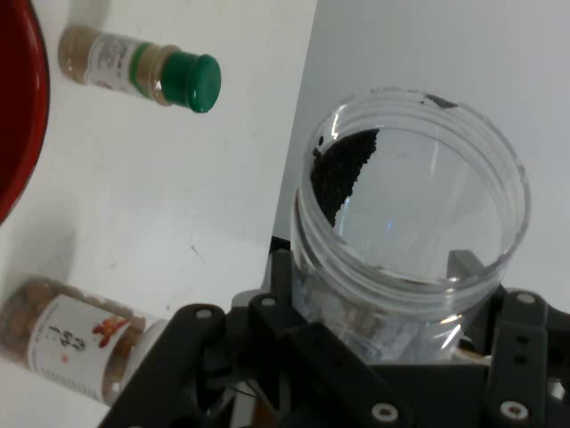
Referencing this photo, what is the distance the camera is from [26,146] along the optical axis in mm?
277

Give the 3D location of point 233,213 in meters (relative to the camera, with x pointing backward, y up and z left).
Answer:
(-0.702, 0.000, 0.068)

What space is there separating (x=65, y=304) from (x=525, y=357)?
324mm

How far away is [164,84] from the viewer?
33.8 cm

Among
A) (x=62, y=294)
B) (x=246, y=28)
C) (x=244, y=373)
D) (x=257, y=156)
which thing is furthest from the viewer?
(x=257, y=156)

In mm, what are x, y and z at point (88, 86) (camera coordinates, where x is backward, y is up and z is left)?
(-392, 91, 142)

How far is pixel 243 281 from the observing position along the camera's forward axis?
2.646ft

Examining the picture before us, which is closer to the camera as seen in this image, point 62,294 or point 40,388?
point 62,294

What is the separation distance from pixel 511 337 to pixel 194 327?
0.07m

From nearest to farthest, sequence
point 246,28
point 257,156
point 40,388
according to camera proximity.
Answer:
point 40,388 < point 246,28 < point 257,156

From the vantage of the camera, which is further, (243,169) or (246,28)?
(243,169)

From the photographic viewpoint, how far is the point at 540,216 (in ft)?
2.99

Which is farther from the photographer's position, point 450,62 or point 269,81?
point 450,62

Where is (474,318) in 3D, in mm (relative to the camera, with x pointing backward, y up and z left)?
(-160, -31, -56)

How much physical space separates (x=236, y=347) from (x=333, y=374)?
1.67 inches

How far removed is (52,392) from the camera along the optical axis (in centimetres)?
44.7

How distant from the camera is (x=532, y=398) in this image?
99 millimetres

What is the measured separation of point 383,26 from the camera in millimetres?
895

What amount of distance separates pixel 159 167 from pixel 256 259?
35.4cm

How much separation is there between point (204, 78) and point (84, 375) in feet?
0.67

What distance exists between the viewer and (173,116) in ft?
1.66

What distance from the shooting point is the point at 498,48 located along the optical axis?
33.27 inches

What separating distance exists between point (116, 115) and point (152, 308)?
0.23 meters
